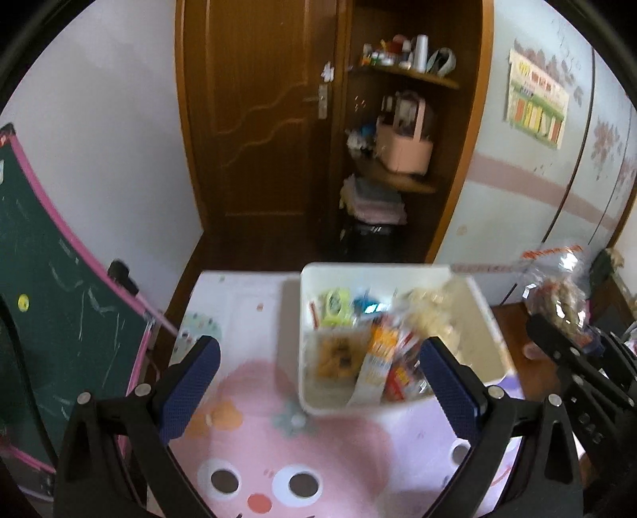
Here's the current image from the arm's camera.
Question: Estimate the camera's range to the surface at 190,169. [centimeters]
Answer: around 127.2 cm

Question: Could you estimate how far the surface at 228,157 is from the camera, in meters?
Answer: around 1.267 m

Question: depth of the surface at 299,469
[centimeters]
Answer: around 25.7 cm

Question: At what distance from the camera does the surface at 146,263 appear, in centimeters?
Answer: around 93.2 cm

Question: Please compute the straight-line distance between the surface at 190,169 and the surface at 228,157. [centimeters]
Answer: around 25.7 cm

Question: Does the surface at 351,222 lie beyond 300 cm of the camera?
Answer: no

